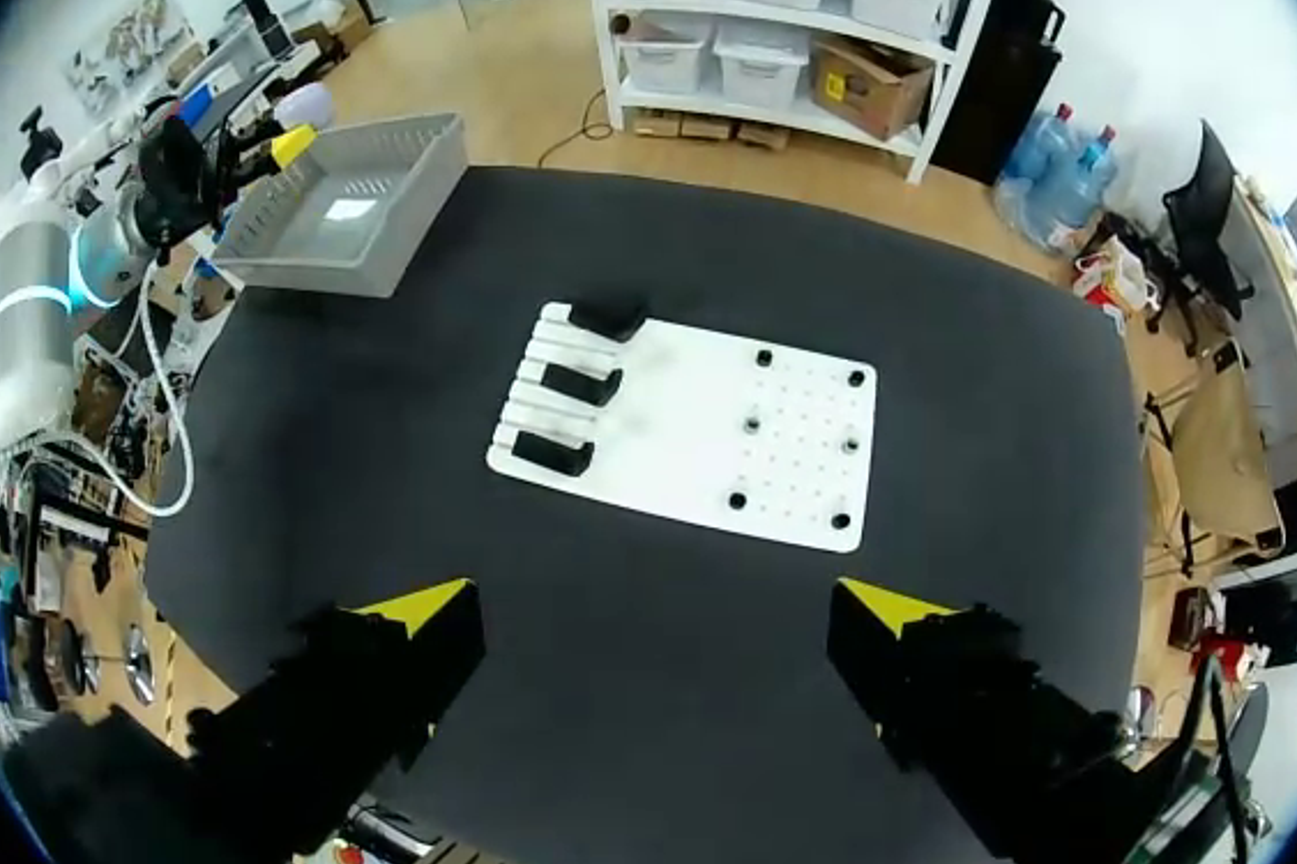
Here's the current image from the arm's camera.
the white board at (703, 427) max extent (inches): 11.6
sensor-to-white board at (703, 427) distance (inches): 14.8
